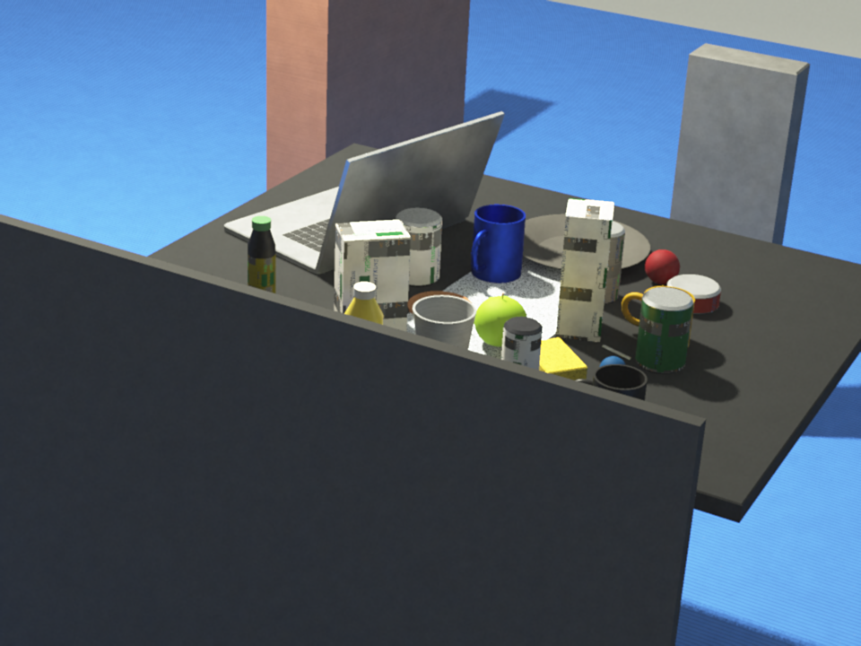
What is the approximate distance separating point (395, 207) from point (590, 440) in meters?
0.936

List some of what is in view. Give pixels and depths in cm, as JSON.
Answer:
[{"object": "can", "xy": [422, 244], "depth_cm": 258.0}, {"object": "box", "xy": [584, 269], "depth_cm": 241.9}]

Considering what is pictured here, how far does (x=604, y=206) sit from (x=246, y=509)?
71.3 centimetres

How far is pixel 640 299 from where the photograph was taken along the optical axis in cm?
246.9

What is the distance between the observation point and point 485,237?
261.4cm

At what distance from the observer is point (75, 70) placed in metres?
6.056

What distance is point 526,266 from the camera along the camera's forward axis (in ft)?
8.876

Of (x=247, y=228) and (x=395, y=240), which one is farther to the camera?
(x=247, y=228)

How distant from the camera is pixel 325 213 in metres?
2.840

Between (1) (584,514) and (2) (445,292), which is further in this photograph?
(2) (445,292)

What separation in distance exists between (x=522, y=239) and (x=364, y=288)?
450mm

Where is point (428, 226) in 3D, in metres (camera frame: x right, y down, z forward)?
(-0.004, -0.152, 2.570)

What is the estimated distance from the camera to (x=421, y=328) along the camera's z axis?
2.284m

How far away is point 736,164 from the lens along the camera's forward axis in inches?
141.54

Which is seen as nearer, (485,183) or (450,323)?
(450,323)

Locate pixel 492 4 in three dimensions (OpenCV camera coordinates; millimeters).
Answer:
(273, -1399, 7136)

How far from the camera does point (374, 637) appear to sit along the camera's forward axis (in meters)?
2.112

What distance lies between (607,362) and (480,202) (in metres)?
0.696
